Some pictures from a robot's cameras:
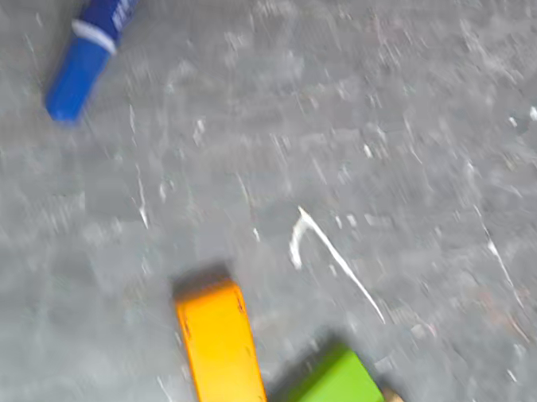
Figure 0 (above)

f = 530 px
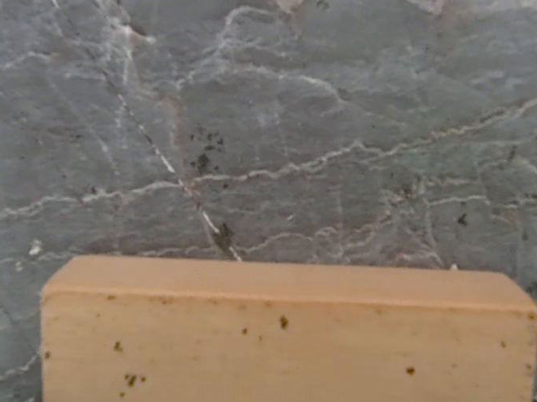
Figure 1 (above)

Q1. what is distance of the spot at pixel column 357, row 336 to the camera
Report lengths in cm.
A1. Approximately 8.2 centimetres

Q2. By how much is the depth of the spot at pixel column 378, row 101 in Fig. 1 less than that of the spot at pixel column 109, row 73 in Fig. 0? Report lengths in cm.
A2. 14.4 centimetres

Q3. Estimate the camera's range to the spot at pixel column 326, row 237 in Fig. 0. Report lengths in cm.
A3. Approximately 27.1 centimetres

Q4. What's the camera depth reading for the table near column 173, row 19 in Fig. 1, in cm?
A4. Approximately 8.7 centimetres

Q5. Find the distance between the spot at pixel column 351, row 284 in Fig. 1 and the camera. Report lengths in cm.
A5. Approximately 8.6 centimetres

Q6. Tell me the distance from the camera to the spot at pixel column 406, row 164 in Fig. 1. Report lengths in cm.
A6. Approximately 9.1 centimetres

